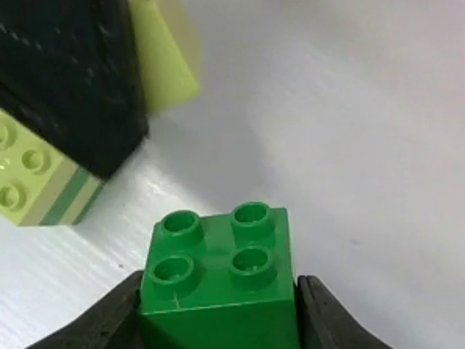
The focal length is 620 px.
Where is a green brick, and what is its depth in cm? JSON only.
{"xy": [215, 312], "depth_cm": 12.1}
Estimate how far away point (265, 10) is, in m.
0.28
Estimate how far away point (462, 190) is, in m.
0.28
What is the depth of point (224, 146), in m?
0.28
